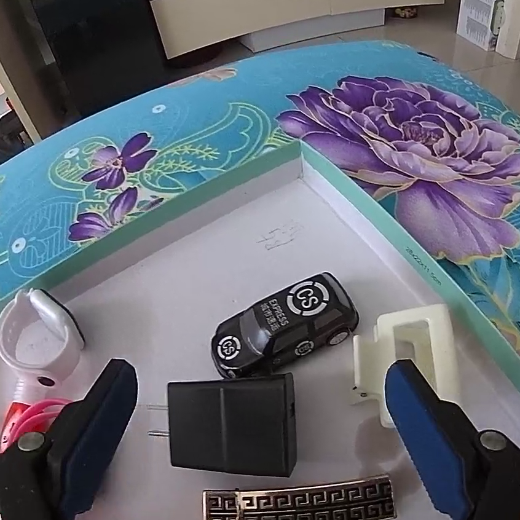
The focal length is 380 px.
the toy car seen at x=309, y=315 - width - 3.2 cm
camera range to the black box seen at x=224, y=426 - 14.3 cm
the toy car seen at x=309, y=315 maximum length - 7.0 cm
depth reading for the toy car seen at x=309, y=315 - 16.6 cm
